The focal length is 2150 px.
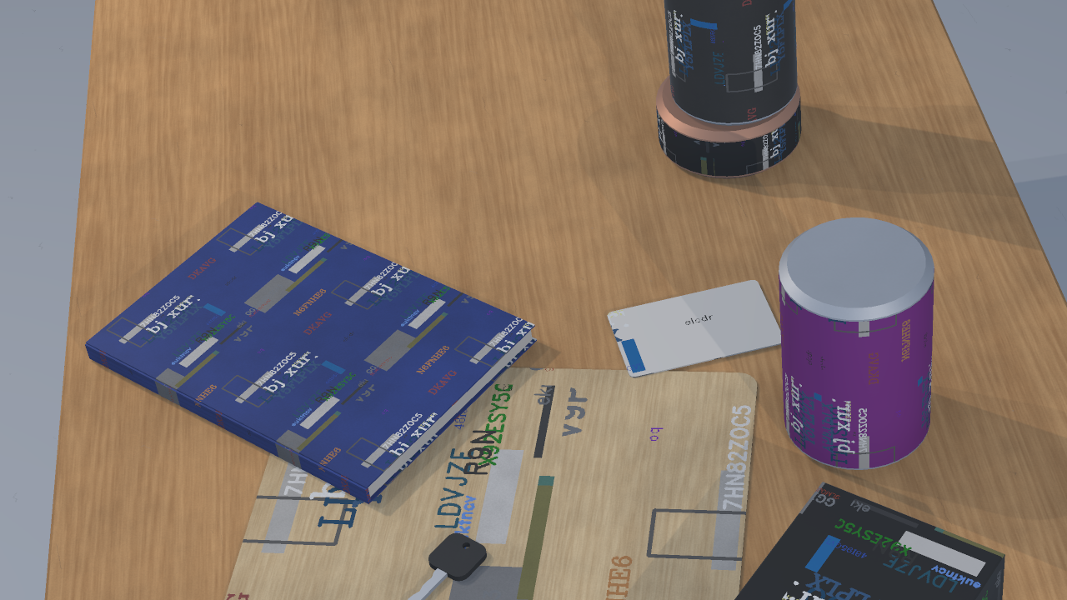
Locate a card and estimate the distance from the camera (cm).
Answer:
(694, 328), 116.6 cm

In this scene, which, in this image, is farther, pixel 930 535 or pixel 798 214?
pixel 798 214

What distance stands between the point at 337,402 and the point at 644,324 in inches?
6.82

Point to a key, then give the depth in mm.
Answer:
[452,562], 1056 mm

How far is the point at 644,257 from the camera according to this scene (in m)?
1.217

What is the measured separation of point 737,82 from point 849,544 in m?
0.325

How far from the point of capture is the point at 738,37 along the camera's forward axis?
119.6 centimetres

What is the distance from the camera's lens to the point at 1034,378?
1.114 metres

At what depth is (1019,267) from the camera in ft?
3.867

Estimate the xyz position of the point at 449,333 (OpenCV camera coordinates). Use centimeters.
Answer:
(-4.5, 1.8, 116.7)

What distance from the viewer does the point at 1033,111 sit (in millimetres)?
2463

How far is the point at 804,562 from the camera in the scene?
990 mm

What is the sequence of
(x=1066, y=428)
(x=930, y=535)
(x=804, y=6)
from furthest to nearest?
(x=804, y=6) > (x=1066, y=428) > (x=930, y=535)

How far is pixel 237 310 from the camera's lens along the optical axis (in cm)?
120.0

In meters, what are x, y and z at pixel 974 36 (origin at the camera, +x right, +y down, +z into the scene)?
(0.529, -0.317, 2.581)

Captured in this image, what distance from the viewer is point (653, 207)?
4.097 feet

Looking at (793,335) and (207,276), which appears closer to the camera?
(793,335)

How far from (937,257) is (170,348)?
426 mm

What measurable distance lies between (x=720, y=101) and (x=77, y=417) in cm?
40.1
